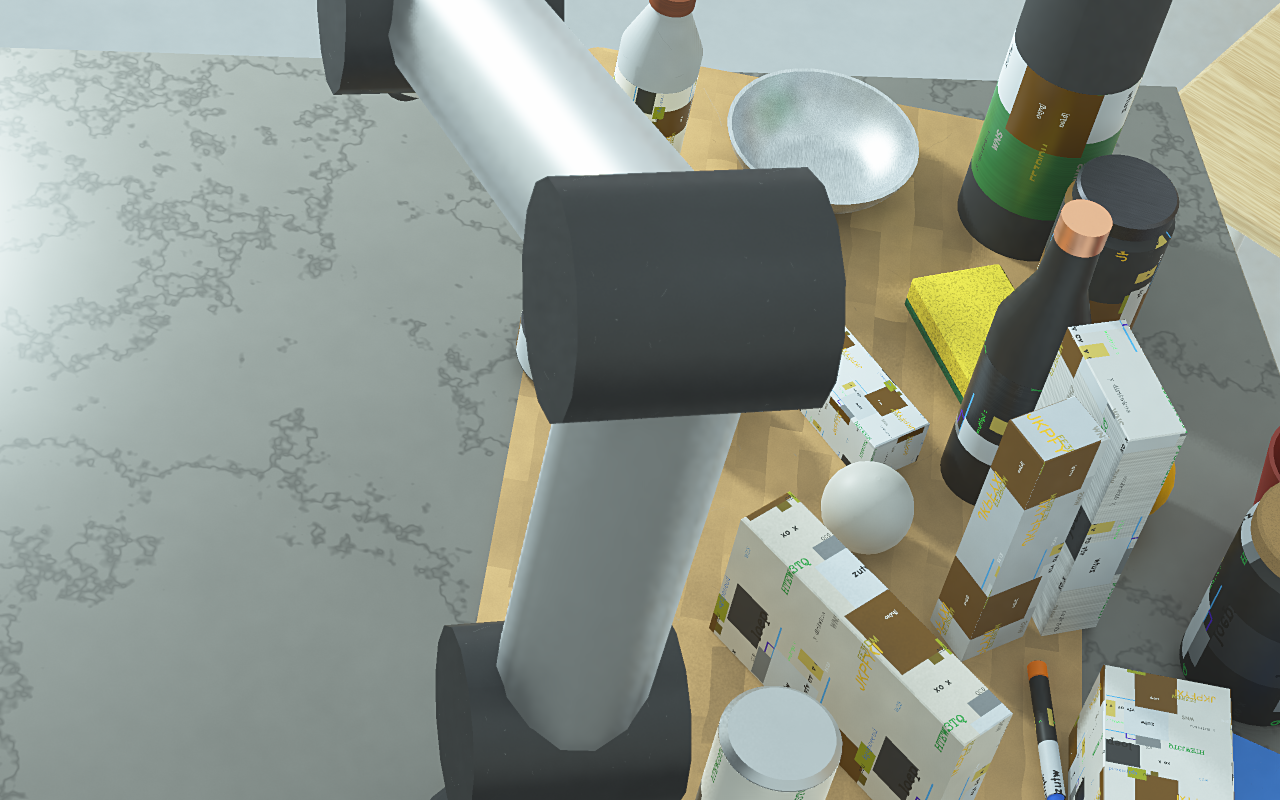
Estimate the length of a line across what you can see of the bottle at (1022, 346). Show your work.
Actual span ≈ 4.4 cm
Opposite edges: (990, 326), (1051, 365)
Apparent span = √((1051 - 990)² + (365 - 326)²) = 72 px
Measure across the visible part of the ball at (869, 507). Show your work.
Actual span ≈ 5.6 cm
Opposite edges: (836, 474), (901, 539)
Apparent span = √((901 - 836)² + (539 - 474)²) = 92 px
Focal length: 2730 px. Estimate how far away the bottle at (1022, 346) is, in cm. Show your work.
Distance = focal length × actual span / apparent span = 2730 × 4.4 / 72 = 166.8 cm
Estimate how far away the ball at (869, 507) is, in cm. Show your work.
Distance = focal length × actual span / apparent span = 2730 × 5.6 / 92 = 166.2 cm
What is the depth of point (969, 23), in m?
3.40
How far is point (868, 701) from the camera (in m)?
1.51
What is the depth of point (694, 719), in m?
1.57
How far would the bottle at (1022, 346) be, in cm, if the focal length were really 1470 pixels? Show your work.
Distance = focal length × actual span / apparent span = 1470 × 4.4 / 72 = 89.8 cm
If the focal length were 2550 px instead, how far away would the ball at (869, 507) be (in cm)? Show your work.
Distance = focal length × actual span / apparent span = 2550 × 5.6 / 92 = 155.2 cm
